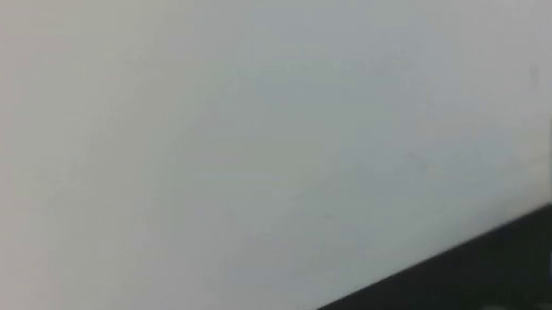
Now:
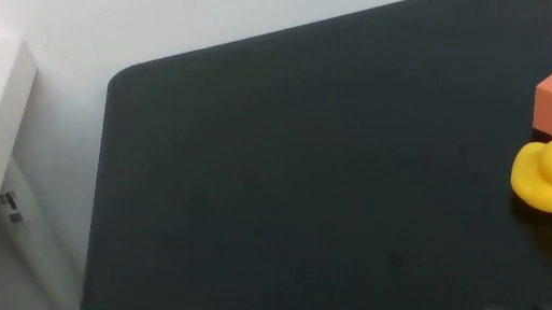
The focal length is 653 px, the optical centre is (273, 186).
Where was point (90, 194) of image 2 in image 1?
out of view
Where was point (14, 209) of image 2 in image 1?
out of view
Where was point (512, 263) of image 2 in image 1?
out of view
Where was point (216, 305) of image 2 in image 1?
out of view
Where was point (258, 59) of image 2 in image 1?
out of view
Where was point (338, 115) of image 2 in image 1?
out of view
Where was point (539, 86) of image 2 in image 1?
out of view
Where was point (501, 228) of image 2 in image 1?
out of view
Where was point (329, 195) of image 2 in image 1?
out of view
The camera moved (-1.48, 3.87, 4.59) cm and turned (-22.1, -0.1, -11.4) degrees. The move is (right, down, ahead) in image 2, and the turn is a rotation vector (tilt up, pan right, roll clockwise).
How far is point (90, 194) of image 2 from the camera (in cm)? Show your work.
In image 1: out of view, so can't triangulate
Depth by eye ~ 81.1 cm
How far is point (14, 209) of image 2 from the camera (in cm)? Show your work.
In image 1: out of view, so can't triangulate
Depth by eye ~ 74.6 cm
